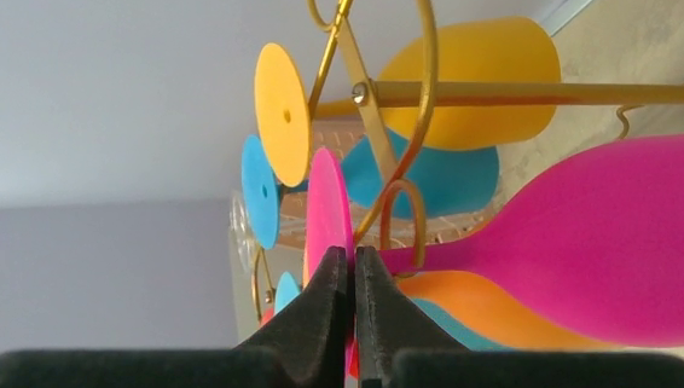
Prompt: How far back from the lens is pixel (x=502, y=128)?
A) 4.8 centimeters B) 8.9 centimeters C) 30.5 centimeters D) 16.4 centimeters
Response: C

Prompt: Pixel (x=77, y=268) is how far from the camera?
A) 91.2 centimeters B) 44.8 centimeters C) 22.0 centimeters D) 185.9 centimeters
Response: A

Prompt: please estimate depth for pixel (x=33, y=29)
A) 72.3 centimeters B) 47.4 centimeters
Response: B

